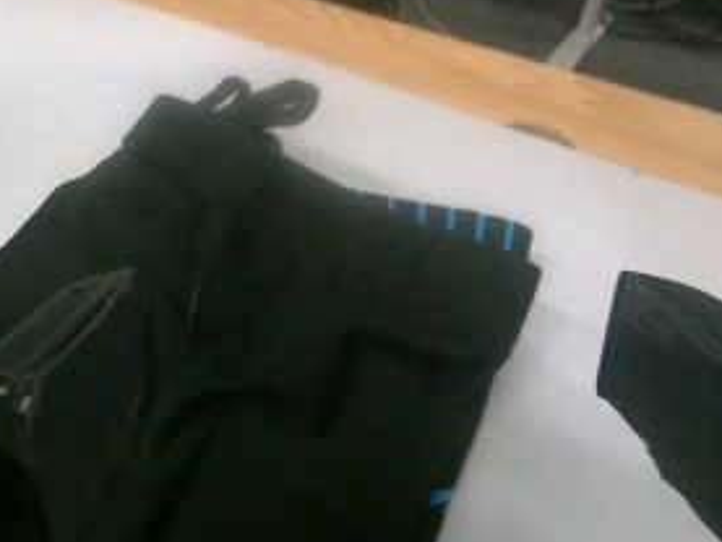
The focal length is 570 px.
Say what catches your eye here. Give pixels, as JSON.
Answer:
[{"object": "cloth", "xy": [285, 295]}]

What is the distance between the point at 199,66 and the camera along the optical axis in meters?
0.31

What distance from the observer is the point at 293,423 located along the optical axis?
0.17m

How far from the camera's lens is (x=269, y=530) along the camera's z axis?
151 millimetres

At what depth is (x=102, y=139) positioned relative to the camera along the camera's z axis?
26.6 cm

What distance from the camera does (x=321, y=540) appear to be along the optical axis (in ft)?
0.50

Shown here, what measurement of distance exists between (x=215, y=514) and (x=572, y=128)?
10.43 inches

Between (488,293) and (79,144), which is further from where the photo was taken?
(79,144)

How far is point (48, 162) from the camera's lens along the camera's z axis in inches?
9.99

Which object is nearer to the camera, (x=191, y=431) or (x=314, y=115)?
(x=191, y=431)

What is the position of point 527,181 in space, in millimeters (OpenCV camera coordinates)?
(73, -40, 257)

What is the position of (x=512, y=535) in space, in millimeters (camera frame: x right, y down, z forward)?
(42, 74, 162)

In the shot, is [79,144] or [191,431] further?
[79,144]

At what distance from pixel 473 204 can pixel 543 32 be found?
1512mm

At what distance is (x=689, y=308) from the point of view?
0.273 ft

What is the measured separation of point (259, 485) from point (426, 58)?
0.926 feet

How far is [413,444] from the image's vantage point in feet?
0.56

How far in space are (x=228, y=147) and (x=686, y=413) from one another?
18.0 centimetres
